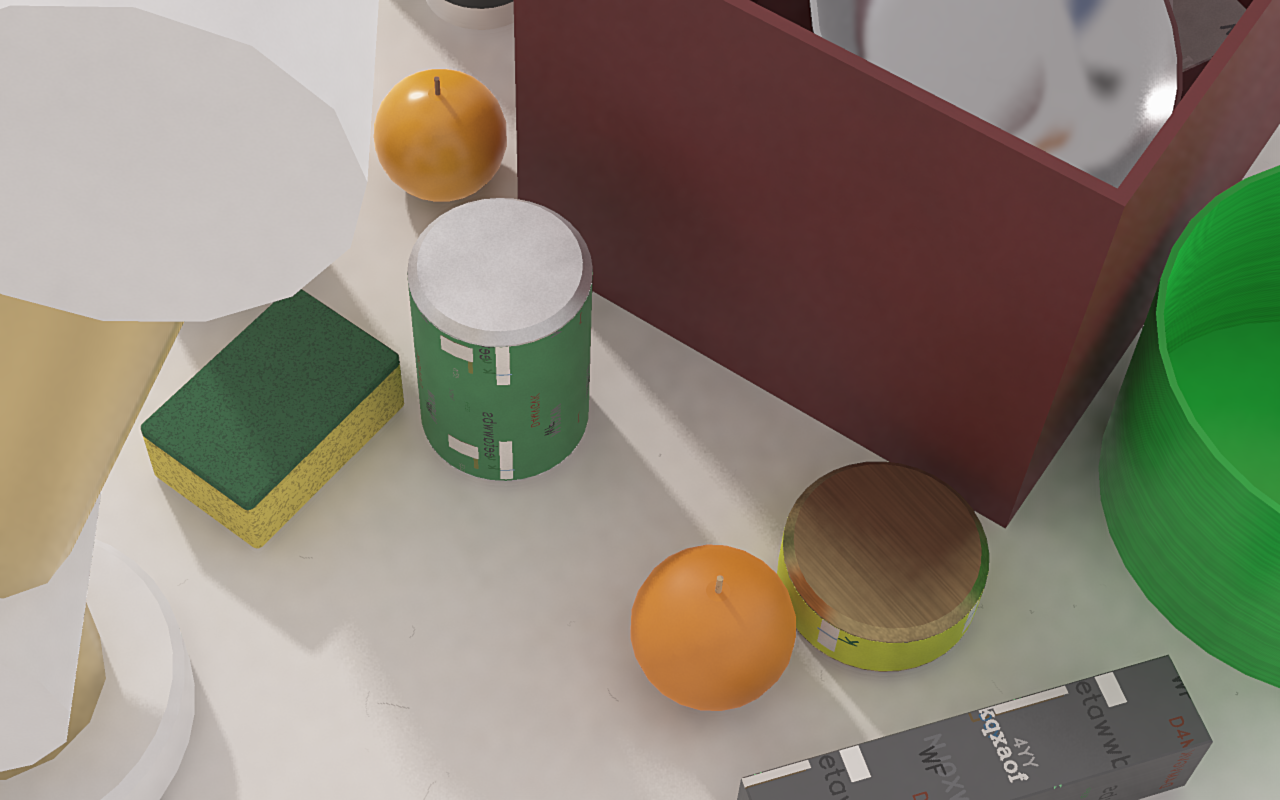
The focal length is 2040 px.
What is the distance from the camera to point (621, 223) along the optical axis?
0.888 metres

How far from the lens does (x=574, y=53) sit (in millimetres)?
820

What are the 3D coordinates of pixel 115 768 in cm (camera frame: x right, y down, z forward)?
(-19.7, 13.9, 76.7)

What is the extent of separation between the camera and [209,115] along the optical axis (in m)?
0.432

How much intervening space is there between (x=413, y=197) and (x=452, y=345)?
7.35 inches

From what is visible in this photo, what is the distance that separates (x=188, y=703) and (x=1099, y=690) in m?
0.356

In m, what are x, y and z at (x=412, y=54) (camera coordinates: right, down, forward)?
(-0.114, -0.173, 1.020)

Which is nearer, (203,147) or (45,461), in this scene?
(203,147)

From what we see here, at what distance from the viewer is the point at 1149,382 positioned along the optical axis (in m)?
0.809

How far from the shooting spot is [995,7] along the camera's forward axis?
922mm

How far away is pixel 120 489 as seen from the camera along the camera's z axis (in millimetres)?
875

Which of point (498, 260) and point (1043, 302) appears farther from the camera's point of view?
point (498, 260)

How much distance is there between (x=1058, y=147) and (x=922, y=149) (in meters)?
0.190

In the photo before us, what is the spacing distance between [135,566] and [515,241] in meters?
0.201

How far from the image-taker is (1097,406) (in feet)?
3.008

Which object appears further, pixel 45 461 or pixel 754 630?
pixel 754 630

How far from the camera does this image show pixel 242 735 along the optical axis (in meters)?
0.814
